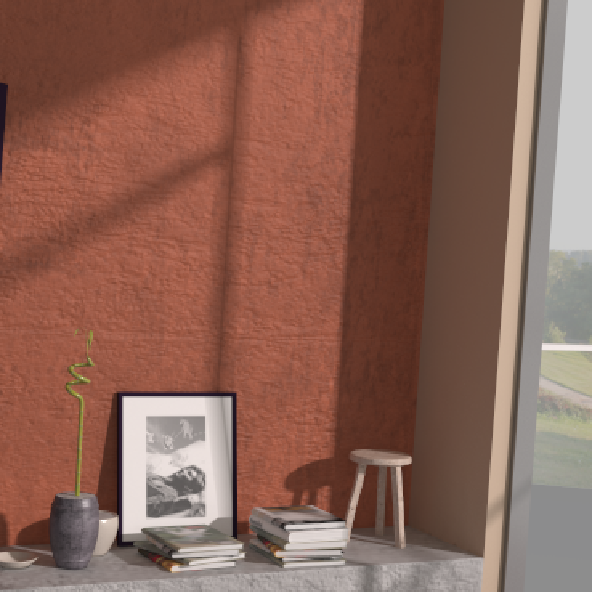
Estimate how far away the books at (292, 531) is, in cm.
517.7
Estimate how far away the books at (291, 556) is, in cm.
518.3
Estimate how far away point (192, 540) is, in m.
4.987
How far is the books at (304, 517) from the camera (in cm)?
518.1
